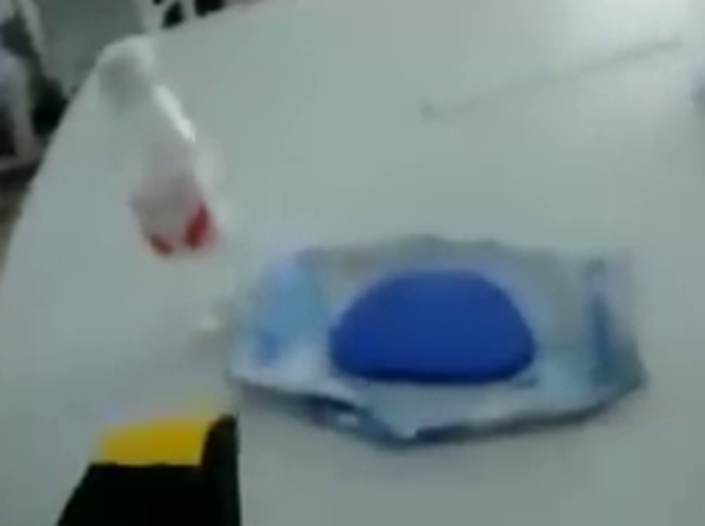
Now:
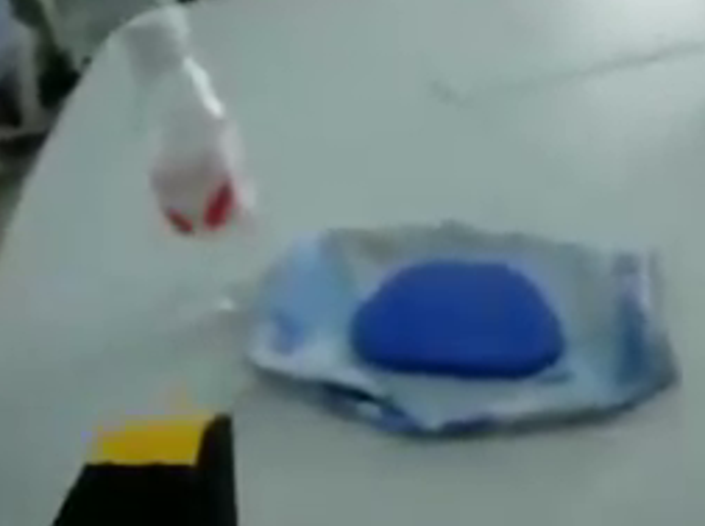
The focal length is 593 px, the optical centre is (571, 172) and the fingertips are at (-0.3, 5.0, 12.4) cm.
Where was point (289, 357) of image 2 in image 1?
[271, 371]
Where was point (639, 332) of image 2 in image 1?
[610, 334]
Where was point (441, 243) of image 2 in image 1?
[415, 254]
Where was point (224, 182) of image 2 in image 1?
[199, 205]
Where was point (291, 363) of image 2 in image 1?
[273, 376]
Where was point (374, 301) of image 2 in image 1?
[350, 314]
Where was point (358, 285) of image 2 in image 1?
[333, 299]
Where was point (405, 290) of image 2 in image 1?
[379, 302]
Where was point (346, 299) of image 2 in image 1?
[323, 313]
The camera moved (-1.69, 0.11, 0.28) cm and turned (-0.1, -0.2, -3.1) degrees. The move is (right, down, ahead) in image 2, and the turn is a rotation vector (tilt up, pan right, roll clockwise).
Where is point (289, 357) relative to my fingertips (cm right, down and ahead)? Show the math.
Match in image 1: (271, 371)
Lens distortion: too large to triangulate
Estimated depth ≈ 26.2 cm
Right of the camera ≈ -14.1 cm
Down from the camera ≈ 9.3 cm
From the fingertips = (right, down, depth) - fingertips = (-14.1, 9.3, 26.2) - (-0.3, 5.0, 12.4) = (-13.8, 4.3, 13.8) cm
Between the fingers? no
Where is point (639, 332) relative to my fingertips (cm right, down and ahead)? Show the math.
Match in image 1: (610, 334)
Lens distortion: small
With the camera's turn undone = (610, 334) rotated by (0.1, 0.2, 3.1) degrees = (603, 335)
Parallax in x = 603 - 639 = -36 px
Pixels from centre = 603 - 571 = 32 px
Depth = (focal length × move right - pixels from centre × move ahead) / parallax = (593 × (-1.69) - 32 × 0.28) / (-36) = (-1002.17 - 8.96) / (-36) = -1011.13 / (-36) = 28.1 cm
Right of the camera ≈ 3.3 cm
Down from the camera ≈ 7.8 cm
From the fingertips = (right, down, depth) - fingertips = (3.3, 7.8, 28.1) - (-0.3, 5.0, 12.4) = (3.6, 2.8, 15.7) cm
Between the fingers? no
